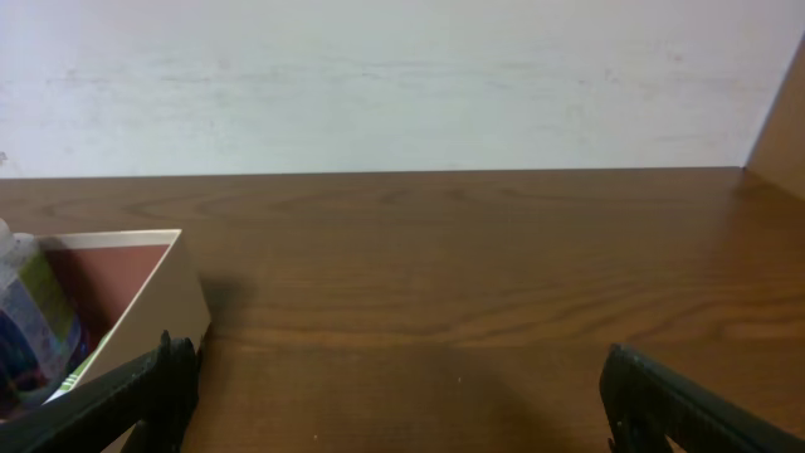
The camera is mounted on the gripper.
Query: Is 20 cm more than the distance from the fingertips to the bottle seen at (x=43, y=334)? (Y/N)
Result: N.
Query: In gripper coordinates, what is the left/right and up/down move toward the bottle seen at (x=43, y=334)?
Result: Left 23.7 cm, down 10.6 cm.
